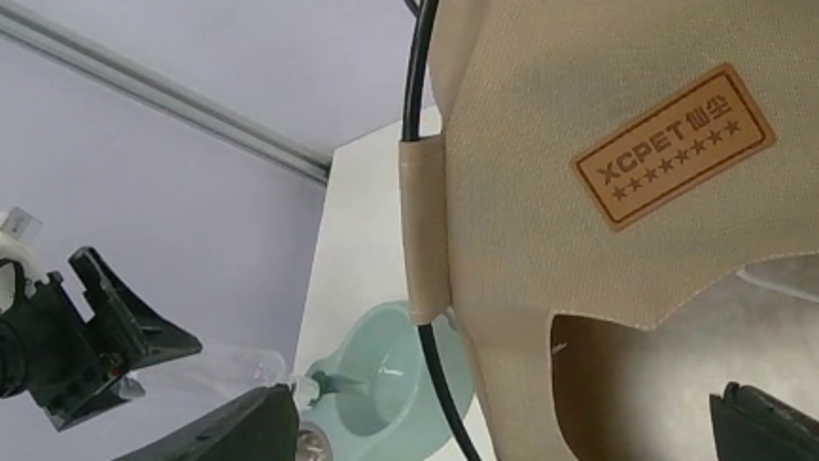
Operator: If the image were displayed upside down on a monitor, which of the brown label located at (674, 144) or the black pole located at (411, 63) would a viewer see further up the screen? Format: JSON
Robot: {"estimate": "the brown label"}
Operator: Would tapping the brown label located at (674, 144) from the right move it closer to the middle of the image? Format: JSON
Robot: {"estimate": "yes"}
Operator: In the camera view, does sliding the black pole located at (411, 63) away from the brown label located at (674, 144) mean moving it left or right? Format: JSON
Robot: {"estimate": "left"}
